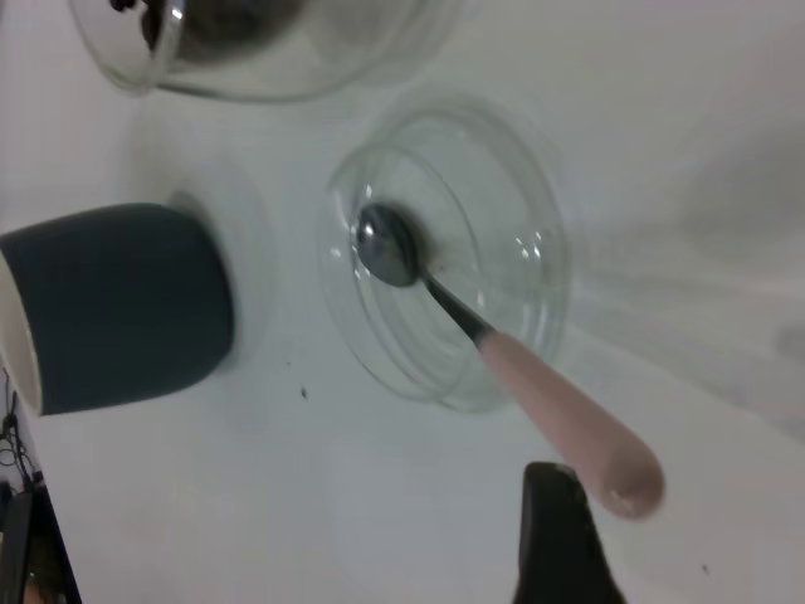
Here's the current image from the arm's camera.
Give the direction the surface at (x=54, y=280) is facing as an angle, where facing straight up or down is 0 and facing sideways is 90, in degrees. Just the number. 90
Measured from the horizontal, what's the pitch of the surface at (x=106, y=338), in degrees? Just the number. 88
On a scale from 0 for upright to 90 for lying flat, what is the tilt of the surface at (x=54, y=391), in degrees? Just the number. 12
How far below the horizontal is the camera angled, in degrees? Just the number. 36
